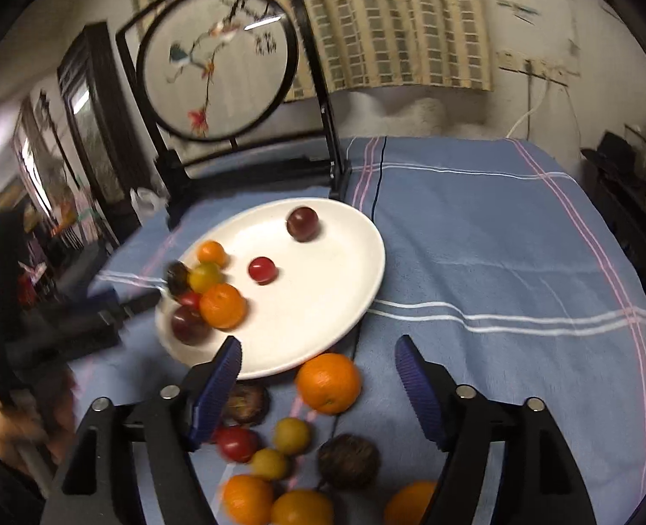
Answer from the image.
<question>Check whether the distance from the camera to the point at (280, 381) is below 32cm. (yes/no)</question>
<answer>Yes</answer>
<question>Which one is less deep in the scene, the point at (330, 491) or the point at (386, 73)?</question>
<answer>The point at (330, 491)</answer>
<question>Checking: how far is the point at (251, 202) from my camera right now?</question>
<answer>44.7cm</answer>
